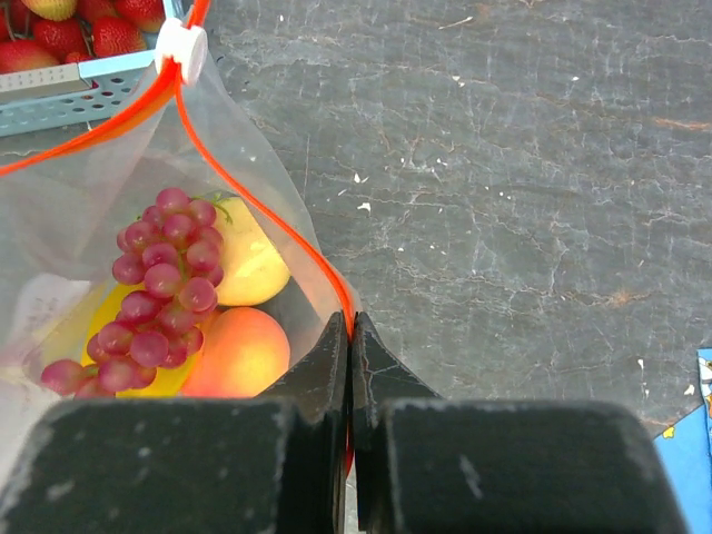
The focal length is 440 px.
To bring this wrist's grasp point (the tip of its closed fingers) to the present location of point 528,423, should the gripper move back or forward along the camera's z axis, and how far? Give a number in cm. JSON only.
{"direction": "back", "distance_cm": 11.6}

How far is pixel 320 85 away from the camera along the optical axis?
0.373 meters

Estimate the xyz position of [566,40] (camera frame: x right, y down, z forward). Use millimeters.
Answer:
(194, -209, 395)

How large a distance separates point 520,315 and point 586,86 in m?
0.219

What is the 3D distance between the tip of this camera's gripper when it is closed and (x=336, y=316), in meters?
0.012

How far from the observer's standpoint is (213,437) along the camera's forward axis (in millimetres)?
32

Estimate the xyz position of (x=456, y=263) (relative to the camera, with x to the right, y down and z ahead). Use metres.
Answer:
(0.084, -0.004, 0.363)

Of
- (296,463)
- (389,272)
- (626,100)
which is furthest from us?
(626,100)

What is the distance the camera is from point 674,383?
14.32 inches

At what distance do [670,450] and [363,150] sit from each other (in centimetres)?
35.6

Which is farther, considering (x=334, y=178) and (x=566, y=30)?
(x=566, y=30)

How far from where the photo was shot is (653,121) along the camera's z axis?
0.391 meters

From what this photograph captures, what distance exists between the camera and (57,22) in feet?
1.065

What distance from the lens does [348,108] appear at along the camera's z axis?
37.2 cm

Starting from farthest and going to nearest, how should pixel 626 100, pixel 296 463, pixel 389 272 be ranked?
pixel 626 100 > pixel 389 272 > pixel 296 463

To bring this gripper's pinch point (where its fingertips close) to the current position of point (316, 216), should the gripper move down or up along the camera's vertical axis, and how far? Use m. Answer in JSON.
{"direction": "up", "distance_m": 0.060}

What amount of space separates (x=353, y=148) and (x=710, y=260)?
1.080ft

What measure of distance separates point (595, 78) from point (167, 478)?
1.540 ft

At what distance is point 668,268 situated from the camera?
375mm

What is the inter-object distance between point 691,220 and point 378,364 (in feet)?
1.359

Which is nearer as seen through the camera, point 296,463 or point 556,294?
point 296,463

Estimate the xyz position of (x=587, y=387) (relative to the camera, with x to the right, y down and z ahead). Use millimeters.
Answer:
(193, 99, 358)

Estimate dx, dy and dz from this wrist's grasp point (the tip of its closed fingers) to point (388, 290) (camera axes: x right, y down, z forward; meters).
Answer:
(0.029, 0.002, 0.206)

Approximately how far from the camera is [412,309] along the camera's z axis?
1.166ft

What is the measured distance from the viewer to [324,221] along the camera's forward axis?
35.9 centimetres

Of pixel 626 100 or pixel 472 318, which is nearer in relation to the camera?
pixel 472 318

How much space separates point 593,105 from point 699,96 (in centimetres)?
10.4
